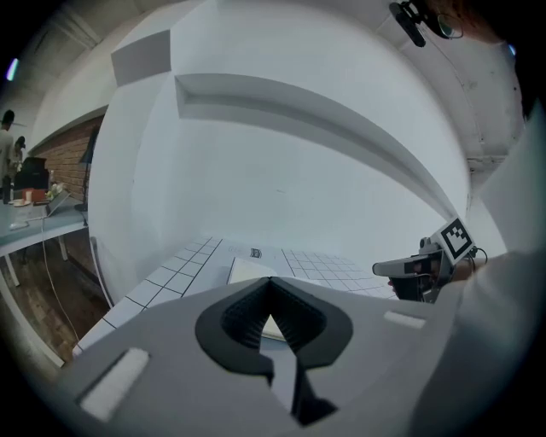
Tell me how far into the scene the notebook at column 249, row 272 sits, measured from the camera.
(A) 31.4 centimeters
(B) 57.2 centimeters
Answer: (A) 31.4 centimeters
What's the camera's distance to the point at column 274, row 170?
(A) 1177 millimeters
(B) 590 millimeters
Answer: (B) 590 millimeters
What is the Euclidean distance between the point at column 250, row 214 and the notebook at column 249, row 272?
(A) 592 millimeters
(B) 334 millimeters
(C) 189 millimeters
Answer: (B) 334 millimeters
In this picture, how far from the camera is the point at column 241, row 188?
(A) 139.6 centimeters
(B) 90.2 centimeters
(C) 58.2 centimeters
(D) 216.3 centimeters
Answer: (C) 58.2 centimeters
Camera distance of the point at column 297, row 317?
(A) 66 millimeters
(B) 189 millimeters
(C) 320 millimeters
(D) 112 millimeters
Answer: (A) 66 millimeters
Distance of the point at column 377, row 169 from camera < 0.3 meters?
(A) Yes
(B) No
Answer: (B) No
